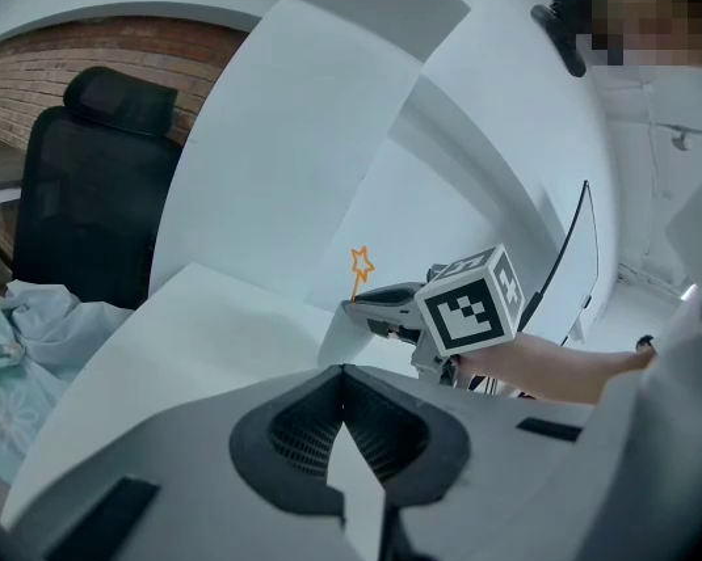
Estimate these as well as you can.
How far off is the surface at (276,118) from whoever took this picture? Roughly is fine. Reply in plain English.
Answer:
The camera depth at the surface at (276,118) is 326 mm.
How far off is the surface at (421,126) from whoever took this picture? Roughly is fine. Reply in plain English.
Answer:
The camera depth at the surface at (421,126) is 555 mm.
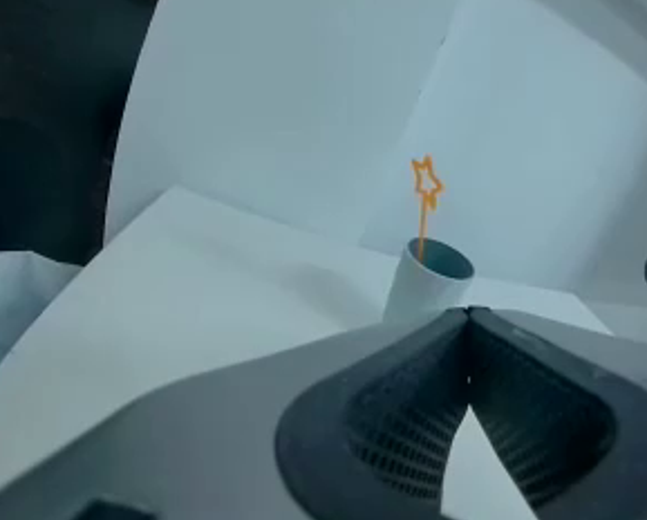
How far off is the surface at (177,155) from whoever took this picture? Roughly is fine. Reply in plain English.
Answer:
The camera depth at the surface at (177,155) is 512 mm.
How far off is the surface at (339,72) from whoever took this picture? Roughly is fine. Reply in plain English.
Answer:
The camera depth at the surface at (339,72) is 427 mm.
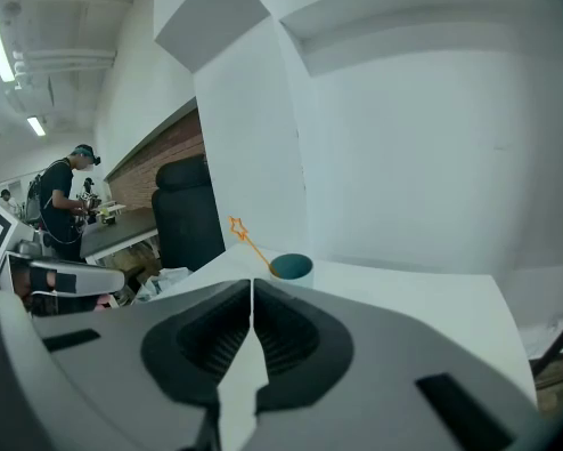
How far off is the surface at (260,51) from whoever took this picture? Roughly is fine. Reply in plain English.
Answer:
The camera depth at the surface at (260,51) is 331 mm.
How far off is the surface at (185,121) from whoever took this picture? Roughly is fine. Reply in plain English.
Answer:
The camera depth at the surface at (185,121) is 827 mm.
